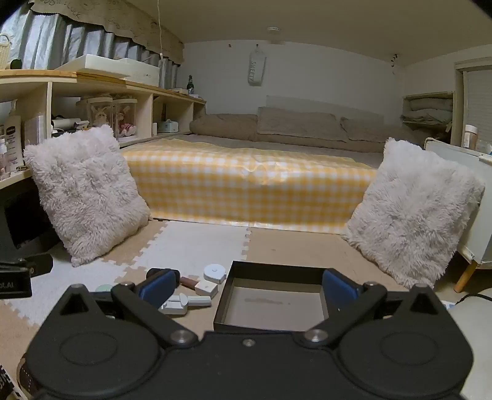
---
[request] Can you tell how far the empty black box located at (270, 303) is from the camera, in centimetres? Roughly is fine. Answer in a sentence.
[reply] The z-distance from the camera to the empty black box located at (270, 303) is 44 centimeters.
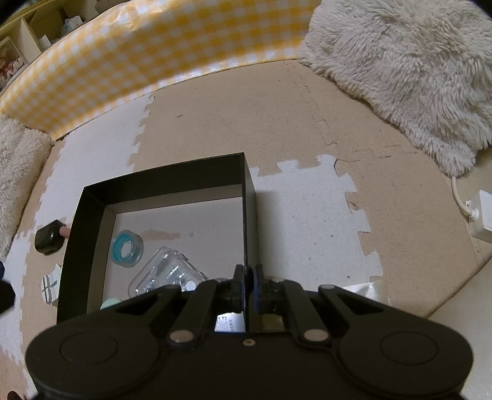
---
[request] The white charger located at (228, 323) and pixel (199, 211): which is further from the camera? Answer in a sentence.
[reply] Checking the white charger located at (228, 323) against pixel (199, 211), the farther from the camera turns out to be pixel (199, 211).
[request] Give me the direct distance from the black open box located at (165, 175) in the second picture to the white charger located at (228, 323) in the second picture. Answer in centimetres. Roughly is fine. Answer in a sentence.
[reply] Measured point to point, the black open box located at (165, 175) in the second picture and the white charger located at (228, 323) in the second picture are 15 centimeters apart.
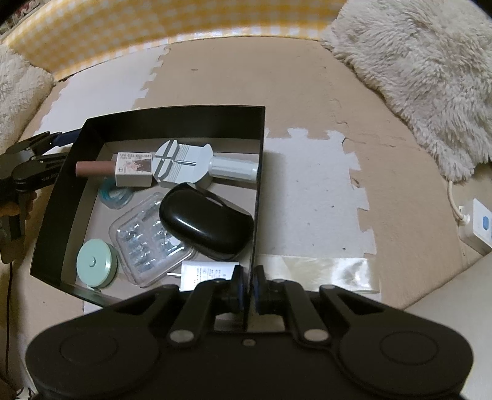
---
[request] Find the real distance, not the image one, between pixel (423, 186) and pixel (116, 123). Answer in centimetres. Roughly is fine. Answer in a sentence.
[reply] The actual distance between pixel (423, 186) and pixel (116, 123) is close to 36 centimeters.
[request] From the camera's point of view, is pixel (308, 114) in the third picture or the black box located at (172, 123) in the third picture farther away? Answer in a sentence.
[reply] Looking at the black box located at (172, 123) in the third picture and pixel (308, 114) in the third picture, the one further back is pixel (308, 114) in the third picture.
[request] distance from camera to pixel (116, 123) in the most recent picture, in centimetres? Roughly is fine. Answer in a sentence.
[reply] The z-distance from the camera to pixel (116, 123) in the most recent picture is 20 centimeters.
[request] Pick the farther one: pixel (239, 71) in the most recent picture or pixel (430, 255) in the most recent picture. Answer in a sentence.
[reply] Depth comparison of pixel (239, 71) in the most recent picture and pixel (430, 255) in the most recent picture: the farther is pixel (239, 71) in the most recent picture.
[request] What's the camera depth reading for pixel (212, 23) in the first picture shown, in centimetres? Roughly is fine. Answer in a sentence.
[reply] The camera sees pixel (212, 23) in the first picture shown at a depth of 135 centimeters.
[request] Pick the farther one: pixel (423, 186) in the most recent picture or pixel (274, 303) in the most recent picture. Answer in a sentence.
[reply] For pixel (423, 186) in the most recent picture versus pixel (274, 303) in the most recent picture, the deeper object is pixel (423, 186) in the most recent picture.
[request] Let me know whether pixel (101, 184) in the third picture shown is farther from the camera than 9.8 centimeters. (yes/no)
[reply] Yes.
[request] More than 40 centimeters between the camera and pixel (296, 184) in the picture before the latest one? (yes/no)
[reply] No.
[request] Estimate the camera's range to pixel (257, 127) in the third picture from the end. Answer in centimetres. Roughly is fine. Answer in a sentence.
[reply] Seen from the camera, pixel (257, 127) in the third picture from the end lies at a depth of 169 centimeters.
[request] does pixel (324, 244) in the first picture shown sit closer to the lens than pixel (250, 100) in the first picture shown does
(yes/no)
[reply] Yes.
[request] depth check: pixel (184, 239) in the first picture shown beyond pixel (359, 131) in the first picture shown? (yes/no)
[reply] No.
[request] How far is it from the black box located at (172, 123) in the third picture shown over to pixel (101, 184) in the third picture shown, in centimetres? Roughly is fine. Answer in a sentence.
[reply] Measured in 3D, the distance from the black box located at (172, 123) in the third picture shown to pixel (101, 184) in the third picture shown is 11 centimeters.
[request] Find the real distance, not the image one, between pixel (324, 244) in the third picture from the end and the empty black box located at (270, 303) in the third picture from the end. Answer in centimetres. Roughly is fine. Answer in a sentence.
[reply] The estimated distance from the empty black box located at (270, 303) in the third picture from the end to pixel (324, 244) in the third picture from the end is 32 centimeters.
